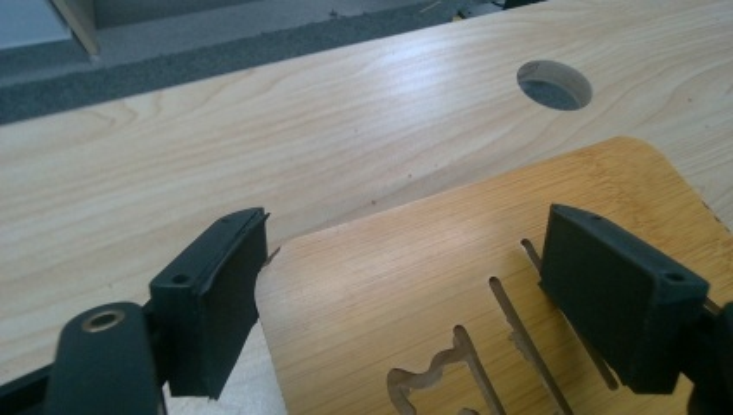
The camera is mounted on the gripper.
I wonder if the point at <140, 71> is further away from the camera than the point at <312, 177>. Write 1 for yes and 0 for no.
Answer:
1
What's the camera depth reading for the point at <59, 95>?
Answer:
The point at <59, 95> sits about 1.041 metres away.
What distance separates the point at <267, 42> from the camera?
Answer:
1.201 metres or so.
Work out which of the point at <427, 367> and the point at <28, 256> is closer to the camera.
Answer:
The nearer one is the point at <427, 367>.
